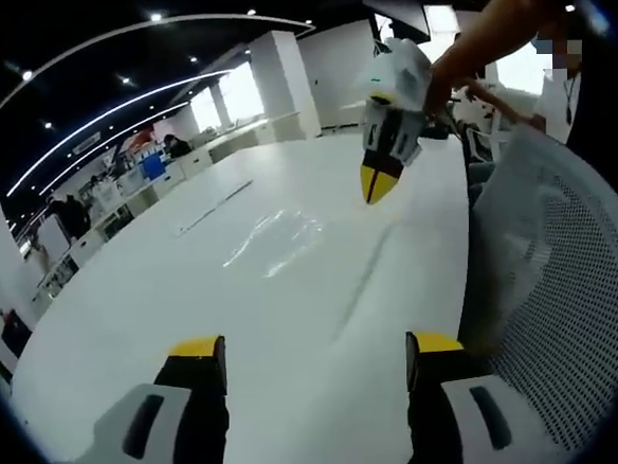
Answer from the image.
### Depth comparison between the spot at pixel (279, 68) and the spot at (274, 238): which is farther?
the spot at pixel (279, 68)

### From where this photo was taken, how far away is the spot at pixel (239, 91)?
4.36 m

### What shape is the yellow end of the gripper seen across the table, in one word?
pointed

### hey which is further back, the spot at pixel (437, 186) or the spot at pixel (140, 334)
the spot at pixel (437, 186)

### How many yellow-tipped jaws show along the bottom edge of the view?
two

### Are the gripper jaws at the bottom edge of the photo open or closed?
open

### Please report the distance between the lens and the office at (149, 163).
1.98 m

